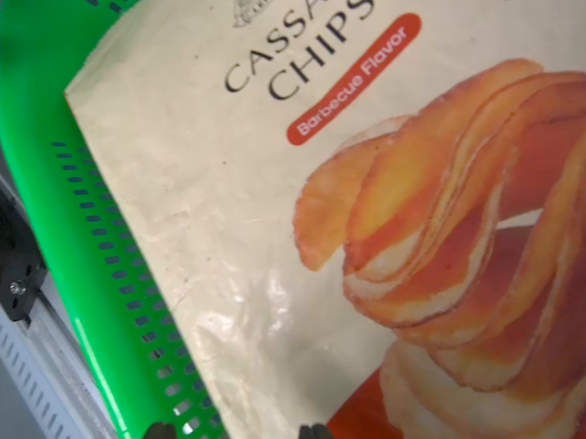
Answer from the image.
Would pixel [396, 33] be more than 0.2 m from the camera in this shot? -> No.
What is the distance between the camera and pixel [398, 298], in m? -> 0.119 m.
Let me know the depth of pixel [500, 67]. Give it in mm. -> 118 mm.
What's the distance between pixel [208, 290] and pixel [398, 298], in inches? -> 2.4 in.
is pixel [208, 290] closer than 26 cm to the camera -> Yes.
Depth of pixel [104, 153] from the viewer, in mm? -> 158 mm.
